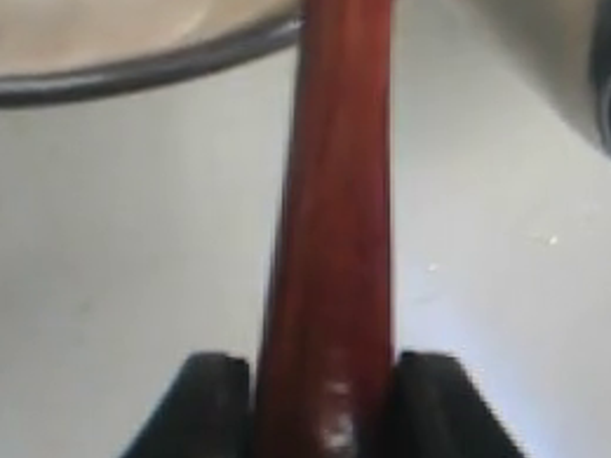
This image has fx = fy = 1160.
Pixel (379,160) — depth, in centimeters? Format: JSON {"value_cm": 10.5}
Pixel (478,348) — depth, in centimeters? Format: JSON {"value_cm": 40.1}
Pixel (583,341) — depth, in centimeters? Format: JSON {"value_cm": 44.8}
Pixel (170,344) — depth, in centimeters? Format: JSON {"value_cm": 30.0}
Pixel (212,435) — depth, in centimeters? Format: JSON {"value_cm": 9.8}
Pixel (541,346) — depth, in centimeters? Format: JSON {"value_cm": 42.8}
